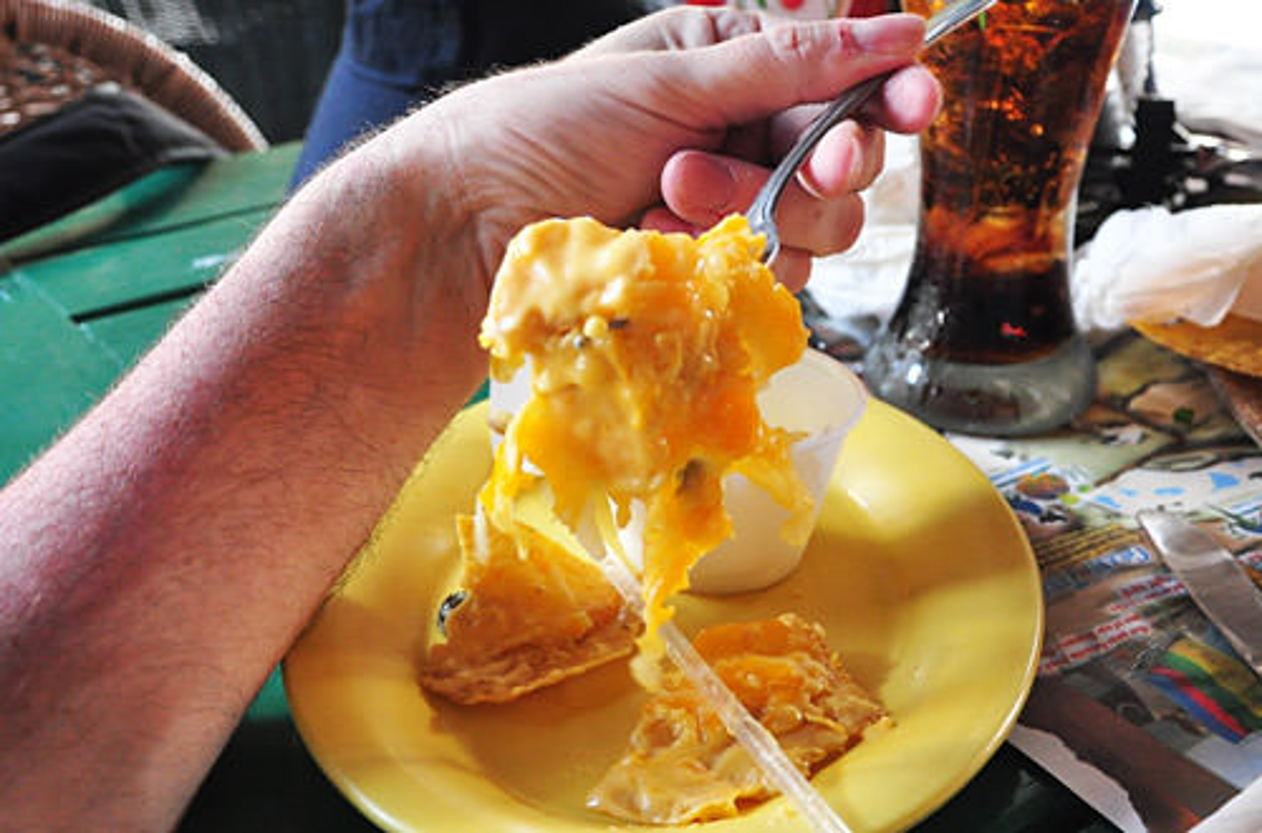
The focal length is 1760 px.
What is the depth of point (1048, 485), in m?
0.575
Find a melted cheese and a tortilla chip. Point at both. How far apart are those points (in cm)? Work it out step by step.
Melted cheese: pixel (644, 384), depth ≈ 42.8 cm
Tortilla chip: pixel (705, 748), depth ≈ 45.7 cm
Gap in the image plane ≈ 9.5 cm
Depth gap = 45.7 - 42.8 = 2.9 cm
Total distance = sqrt(gap in the image plane^2 + depth gap^2) = sqrt(9.5^2 + 2.9^2) = 9.9 cm
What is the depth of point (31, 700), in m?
0.447
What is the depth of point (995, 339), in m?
0.610
